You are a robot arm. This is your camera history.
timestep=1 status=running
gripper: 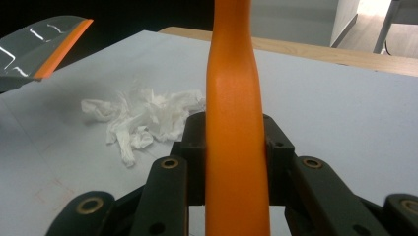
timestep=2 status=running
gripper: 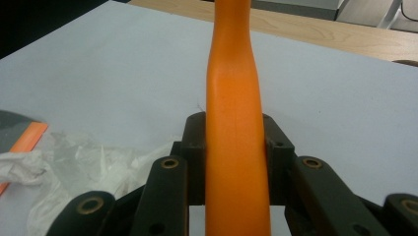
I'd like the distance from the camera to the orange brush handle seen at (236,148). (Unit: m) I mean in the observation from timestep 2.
0.081 m.
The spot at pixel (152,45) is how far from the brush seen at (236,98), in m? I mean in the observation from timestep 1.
0.513 m.
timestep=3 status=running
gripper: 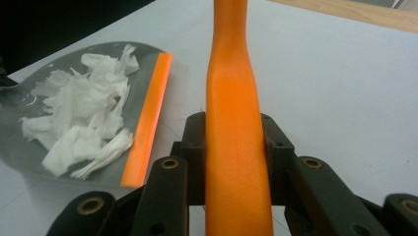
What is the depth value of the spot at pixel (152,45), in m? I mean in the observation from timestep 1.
0.543 m.
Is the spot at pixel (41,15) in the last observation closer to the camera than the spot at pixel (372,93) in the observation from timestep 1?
No.
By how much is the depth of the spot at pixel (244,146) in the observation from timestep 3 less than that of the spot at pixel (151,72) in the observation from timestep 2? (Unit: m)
0.192 m.
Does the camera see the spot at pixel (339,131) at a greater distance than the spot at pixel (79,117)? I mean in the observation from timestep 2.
No.
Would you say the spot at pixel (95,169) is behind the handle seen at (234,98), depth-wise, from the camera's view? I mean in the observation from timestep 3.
Yes.
